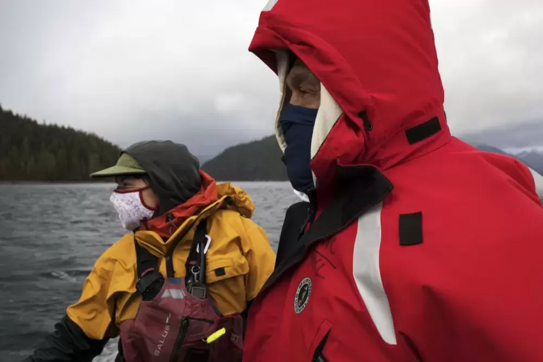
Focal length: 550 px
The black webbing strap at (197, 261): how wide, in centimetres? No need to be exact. approx. 5 cm
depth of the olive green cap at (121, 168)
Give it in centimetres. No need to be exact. approx. 155 cm
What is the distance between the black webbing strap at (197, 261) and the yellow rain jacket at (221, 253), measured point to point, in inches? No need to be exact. approx. 3 in
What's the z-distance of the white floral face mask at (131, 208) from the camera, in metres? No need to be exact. approx. 1.56 m
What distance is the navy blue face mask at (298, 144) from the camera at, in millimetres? approx. 981 mm
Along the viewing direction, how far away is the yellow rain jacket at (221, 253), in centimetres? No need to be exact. approx. 151 cm
